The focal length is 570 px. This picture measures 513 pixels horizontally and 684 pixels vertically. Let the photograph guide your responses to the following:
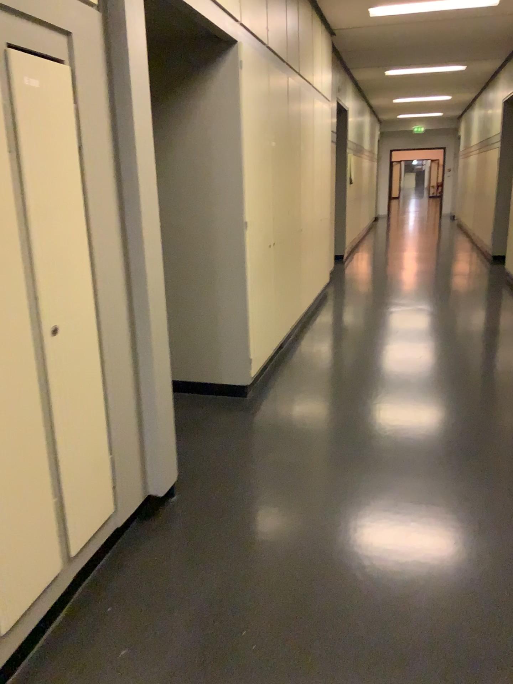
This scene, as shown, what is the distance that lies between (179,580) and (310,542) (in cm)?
54

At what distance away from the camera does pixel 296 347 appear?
4.80 metres

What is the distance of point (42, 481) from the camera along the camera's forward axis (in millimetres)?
1735

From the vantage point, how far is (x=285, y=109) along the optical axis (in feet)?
14.9

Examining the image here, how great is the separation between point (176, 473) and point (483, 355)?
278cm

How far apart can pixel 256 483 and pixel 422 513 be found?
30.0 inches

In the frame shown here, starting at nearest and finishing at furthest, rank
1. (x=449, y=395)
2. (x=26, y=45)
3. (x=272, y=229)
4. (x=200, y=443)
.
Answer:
(x=26, y=45), (x=200, y=443), (x=449, y=395), (x=272, y=229)

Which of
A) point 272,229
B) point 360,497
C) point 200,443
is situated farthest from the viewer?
point 272,229

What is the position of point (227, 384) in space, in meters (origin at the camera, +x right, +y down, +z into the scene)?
(-0.19, 0.33, 3.75)

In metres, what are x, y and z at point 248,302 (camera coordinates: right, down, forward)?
(-0.05, -0.21, 3.72)

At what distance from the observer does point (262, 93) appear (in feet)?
12.5

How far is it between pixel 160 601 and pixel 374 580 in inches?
30.0

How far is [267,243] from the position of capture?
13.4 ft

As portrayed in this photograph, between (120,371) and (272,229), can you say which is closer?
(120,371)

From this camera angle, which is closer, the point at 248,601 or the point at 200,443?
the point at 248,601

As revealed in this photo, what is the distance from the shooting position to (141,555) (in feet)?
7.18

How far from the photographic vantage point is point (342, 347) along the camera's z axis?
476 cm

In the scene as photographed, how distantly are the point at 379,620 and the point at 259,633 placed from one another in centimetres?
40

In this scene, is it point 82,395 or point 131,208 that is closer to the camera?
point 82,395

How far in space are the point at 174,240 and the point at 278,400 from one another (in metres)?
1.23

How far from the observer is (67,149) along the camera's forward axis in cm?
177

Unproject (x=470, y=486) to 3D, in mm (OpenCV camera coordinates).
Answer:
(1001, 707, 2646)

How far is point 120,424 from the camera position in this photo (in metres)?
2.25
